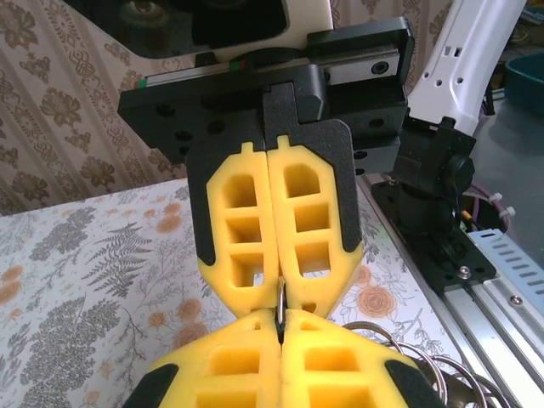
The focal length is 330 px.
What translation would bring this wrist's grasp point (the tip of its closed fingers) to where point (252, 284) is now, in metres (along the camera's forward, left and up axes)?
(0.023, 0.010, 0.006)

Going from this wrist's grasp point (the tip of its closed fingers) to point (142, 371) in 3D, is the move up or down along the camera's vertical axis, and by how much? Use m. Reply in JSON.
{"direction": "down", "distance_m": 0.136}

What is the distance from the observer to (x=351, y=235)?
0.319 feet

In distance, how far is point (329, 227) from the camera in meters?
0.10

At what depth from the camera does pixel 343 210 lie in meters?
0.10

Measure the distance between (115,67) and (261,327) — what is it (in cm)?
60.0

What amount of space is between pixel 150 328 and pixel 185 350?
1.140ft

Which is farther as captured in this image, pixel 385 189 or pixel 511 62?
pixel 511 62

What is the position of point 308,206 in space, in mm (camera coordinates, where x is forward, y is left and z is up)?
(99, -10, 0)

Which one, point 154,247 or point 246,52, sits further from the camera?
point 154,247

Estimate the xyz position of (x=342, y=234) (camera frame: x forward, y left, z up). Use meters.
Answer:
(0.098, -0.020, -0.009)

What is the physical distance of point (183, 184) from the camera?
1.999ft

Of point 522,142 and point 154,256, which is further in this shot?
point 522,142

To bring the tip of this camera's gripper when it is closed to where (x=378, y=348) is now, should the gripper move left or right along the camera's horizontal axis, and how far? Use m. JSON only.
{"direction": "right", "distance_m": 0.020}

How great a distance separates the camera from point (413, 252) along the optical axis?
38.9 centimetres

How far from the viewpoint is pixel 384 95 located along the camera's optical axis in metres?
0.12

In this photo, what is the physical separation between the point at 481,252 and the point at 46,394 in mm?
486

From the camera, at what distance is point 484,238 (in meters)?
0.40

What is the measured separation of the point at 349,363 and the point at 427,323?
301 mm

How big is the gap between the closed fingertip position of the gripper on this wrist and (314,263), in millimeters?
25

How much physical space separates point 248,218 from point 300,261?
0.02 m

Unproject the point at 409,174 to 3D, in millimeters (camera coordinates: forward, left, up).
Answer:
(345, -141, 31)

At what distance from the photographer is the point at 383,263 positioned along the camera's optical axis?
0.39 meters

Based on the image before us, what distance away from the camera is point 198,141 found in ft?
0.36

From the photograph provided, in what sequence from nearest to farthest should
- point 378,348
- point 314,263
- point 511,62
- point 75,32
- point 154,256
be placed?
point 378,348 < point 314,263 < point 154,256 < point 75,32 < point 511,62

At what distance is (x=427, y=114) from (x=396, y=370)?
1.040ft

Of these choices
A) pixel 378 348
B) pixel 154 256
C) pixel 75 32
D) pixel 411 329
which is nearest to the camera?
pixel 378 348
